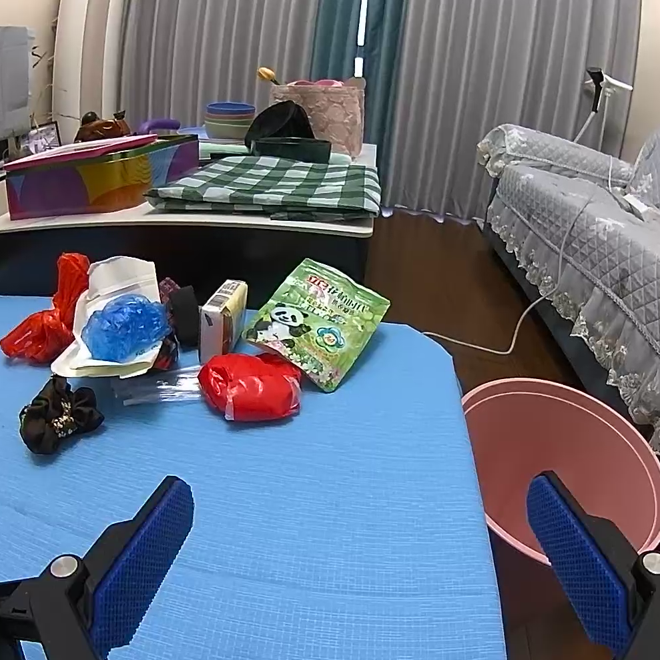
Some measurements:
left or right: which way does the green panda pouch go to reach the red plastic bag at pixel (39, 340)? left
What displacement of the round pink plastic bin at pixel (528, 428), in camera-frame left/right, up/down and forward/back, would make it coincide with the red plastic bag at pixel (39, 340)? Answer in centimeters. 51.8 centimetres left, 9.9 centimetres up and 15.2 centimetres back
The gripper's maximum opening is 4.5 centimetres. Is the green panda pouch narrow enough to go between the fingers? no
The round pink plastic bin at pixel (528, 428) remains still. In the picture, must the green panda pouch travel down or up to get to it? down
